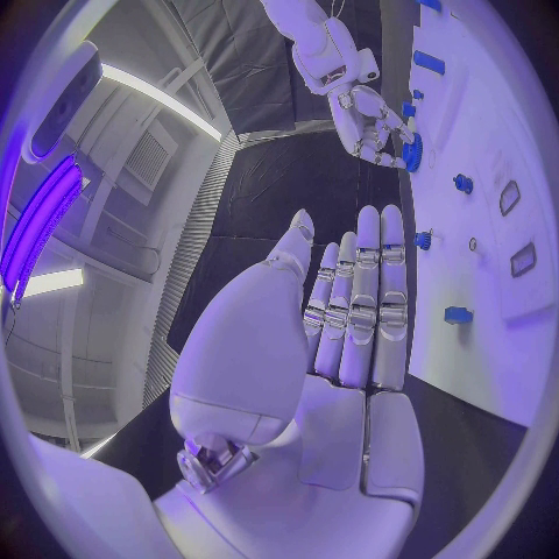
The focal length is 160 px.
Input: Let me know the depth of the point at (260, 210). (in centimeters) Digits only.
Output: 101.0
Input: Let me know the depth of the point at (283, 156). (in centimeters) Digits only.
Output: 104.7
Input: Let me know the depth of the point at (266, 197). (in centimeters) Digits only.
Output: 101.6
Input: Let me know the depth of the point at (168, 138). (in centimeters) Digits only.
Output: 148.6
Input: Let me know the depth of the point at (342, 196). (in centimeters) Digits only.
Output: 78.2
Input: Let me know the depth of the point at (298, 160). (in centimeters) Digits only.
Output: 98.0
